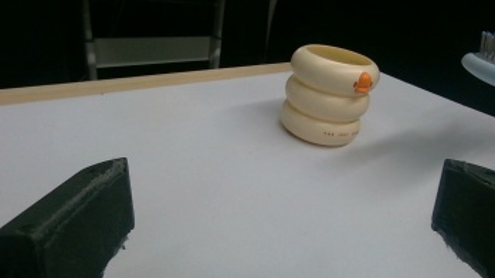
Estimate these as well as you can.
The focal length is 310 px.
Estimate the distance between the camera and the cream holder.
1. 32.6 centimeters 2. 125.8 centimeters 3. 16.6 centimeters 4. 64.0 centimeters
=> 1.
How far should the jaws open to grab the cream holder?
1. 15.3 centimeters 2. 38.4 centimeters 3. 24.2 centimeters 4. 9.6 centimeters
=> 4.
dist the cream holder located at (x=331, y=81) to the small orange beak-like knob located at (x=362, y=85)?
1. 1.5 centimeters 2. 7.3 centimeters 3. 3.3 centimeters 4. 15.9 centimeters
=> 3.
